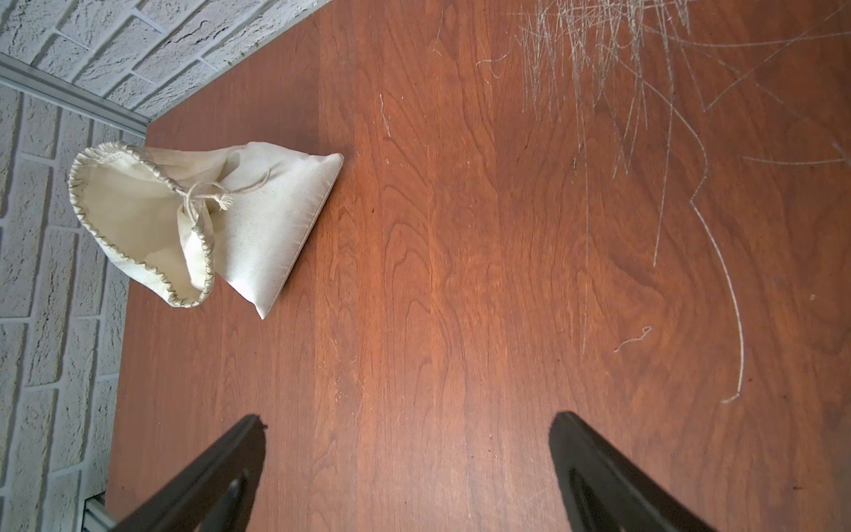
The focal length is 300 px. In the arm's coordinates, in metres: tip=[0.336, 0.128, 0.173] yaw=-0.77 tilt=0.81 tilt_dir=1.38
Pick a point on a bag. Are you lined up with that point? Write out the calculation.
Bag: pixel (232, 218)
Going straight down, the gripper lands at: (515, 368)
Offset right in the image ≈ -0.241 m
Offset up in the image ≈ 0.122 m
Image right, in the arm's axes = (cos(yaw), sin(yaw)) = (cos(-0.77), sin(-0.77)) = (0.718, -0.696)
Image up, in the arm's axes = (-sin(yaw), cos(yaw)) = (0.696, 0.718)
Move = offset right · image right + offset up · image up = -0.241 · (0.718, -0.696) + 0.122 · (0.696, 0.718) = (-0.088, 0.255) m
Goal = tip + move = (0.336, 0.128) + (-0.088, 0.255) = (0.248, 0.383) m
Distance to move = √((-0.088)² + 0.255²) = 0.270 m
Lined up (within 0.02 m)? 0.270 ≥ 0.02, so no
